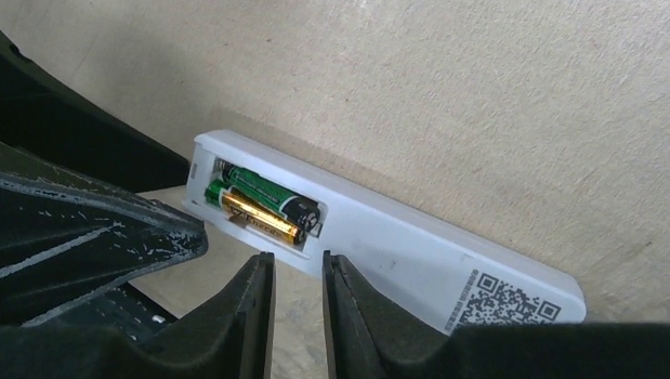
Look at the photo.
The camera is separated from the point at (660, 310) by 161 mm.
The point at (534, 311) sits 153 mm from the camera.
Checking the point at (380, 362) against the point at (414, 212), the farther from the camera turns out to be the point at (414, 212).
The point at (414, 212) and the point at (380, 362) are 111 mm apart.
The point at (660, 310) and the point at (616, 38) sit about 89 mm from each other.
